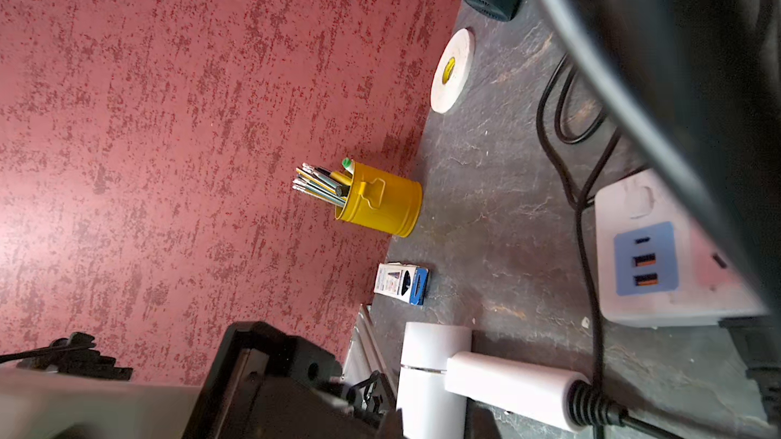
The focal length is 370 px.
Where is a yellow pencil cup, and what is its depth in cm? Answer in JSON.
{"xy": [384, 199], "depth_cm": 55.5}
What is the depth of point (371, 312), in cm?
68.7
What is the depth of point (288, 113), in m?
0.63
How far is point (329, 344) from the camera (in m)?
0.75
